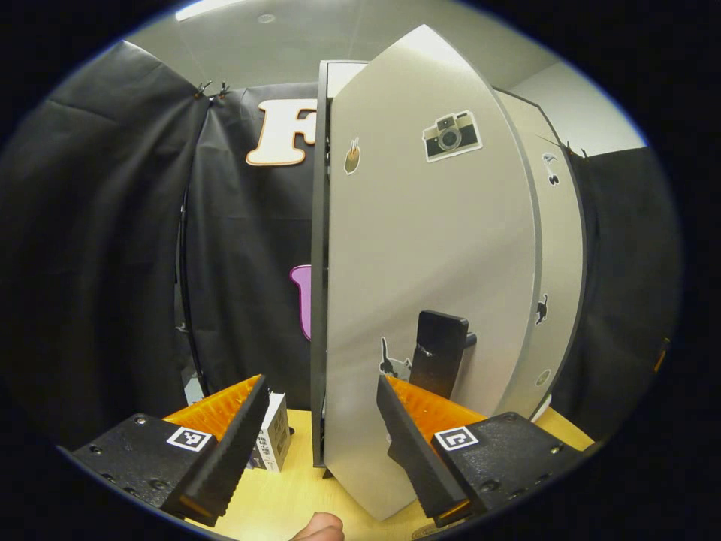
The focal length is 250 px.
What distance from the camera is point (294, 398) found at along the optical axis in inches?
27.26

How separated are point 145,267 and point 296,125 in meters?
0.617

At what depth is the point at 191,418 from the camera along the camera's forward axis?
0.221 feet

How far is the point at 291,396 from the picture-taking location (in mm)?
688

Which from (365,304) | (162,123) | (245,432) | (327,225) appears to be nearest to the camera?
(245,432)

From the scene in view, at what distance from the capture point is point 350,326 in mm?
257

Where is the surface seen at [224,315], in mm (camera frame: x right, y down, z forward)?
(-388, 148, 601)

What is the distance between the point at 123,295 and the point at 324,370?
20.19 inches

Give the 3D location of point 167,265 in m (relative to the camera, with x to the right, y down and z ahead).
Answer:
(-0.516, -0.018, 0.492)

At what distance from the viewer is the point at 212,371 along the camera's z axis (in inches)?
22.76

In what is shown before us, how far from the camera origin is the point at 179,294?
54.7cm

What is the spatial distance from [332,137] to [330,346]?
0.325m

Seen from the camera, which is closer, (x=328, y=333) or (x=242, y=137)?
(x=328, y=333)

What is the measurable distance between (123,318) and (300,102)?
2.834 ft

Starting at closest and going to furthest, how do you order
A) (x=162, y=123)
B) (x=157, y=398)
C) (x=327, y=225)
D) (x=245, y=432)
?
(x=245, y=432) → (x=327, y=225) → (x=162, y=123) → (x=157, y=398)

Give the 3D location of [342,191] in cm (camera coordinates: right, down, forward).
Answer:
(-1.8, -10.5, 26.6)

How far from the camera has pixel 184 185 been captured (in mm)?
508

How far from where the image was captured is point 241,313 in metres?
0.622

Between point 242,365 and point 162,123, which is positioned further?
point 242,365

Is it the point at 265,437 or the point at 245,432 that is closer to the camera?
the point at 245,432

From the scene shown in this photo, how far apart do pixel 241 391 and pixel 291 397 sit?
0.736 meters

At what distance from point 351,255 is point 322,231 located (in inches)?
2.59

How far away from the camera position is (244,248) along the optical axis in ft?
2.003
